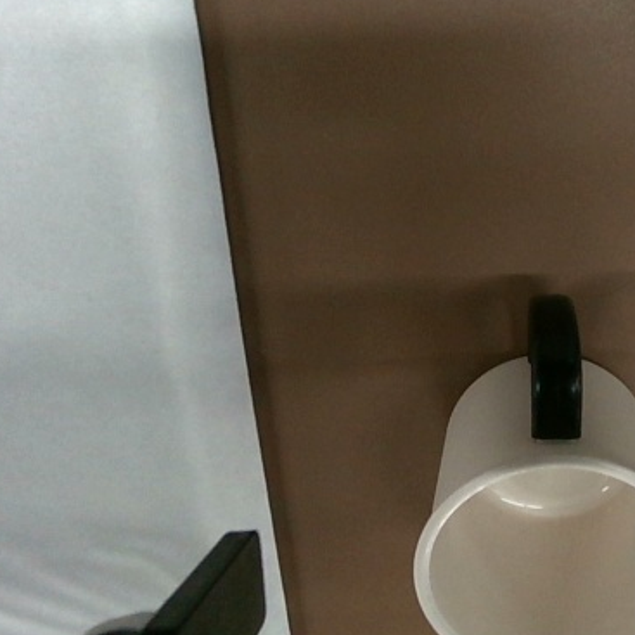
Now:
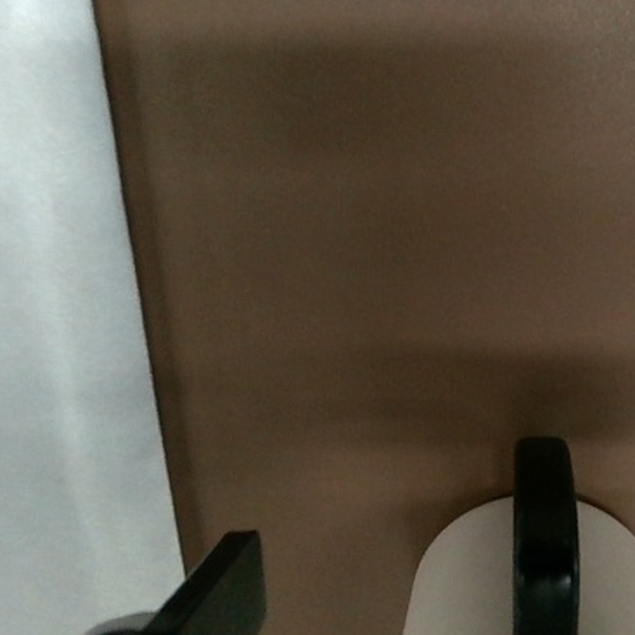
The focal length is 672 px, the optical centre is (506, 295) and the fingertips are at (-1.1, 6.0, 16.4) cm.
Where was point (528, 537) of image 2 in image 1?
[543, 357]
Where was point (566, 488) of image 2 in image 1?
[572, 326]
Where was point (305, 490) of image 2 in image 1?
[358, 365]
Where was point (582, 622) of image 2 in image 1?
[584, 424]
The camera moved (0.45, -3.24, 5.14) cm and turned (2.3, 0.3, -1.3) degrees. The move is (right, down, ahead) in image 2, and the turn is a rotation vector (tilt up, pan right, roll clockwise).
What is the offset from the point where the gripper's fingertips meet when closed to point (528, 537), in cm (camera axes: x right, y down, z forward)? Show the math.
Match in image 1: (543, 357)
Lens distortion: small
Without the rotation = (543, 357) rotated by (-2.3, -0.3, 1.3) degrees = (538, 385)
Shift in y = 385 − 537 = -152 px
Pixels from centre = 385 − 295 = 90 px
Depth = (focal length × move down − pixels from centre × move ahead) / shift = (672 × (-3.24) − 90 × 5.14) / (-152) = (-2177.28 − 462.6) / (-152) = -2639.88 / (-152) = 17.4 cm
Right of the camera = (x − centre x) × depth / focal length = (528 − 506) × 17.4 / 672 = 0.6 cm
Down from the camera = (y − centre y) × depth / focal length = (537 − 295) × 17.4 / 672 = 6.3 cm
Offset = (right, down, depth) − fingertips = (0.6, 6.3, 17.4) − (-1.1, 6.0, 16.4) = (1.7, 0.3, 1.0) cm
Is that point where the fingertips would close? maybe
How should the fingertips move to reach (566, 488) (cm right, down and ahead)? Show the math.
Match in image 1: (572, 326)
Lens distortion: small
Without the rotation = (572, 326) rotated by (-2.3, -0.3, 1.3) degrees = (568, 355)
Shift in y = 355 − 488 = -133 px
Pixels from centre = 355 − 295 = 60 px
Depth = (focal length × move down − pixels from centre × move ahead) / shift = (672 × (-3.24) − 60 × 5.14) / (-133) = (-2177.28 − 308.4) / (-133) = -2485.68 / (-133) = 18.7 cm
Right of the camera = (x − centre x) × depth / focal length = (566 − 506) × 18.7 / 672 = 1.7 cm
Down from the camera = (y − centre y) × depth / focal length = (488 − 295) × 18.7 / 672 = 5.4 cm
Offset = (right, down, depth) − fingertips = (1.7, 5.4, 18.7) − (-1.1, 6.0, 16.4) = (2.8, -0.6, 2.3) cm
Is that point where the fingertips would close? no
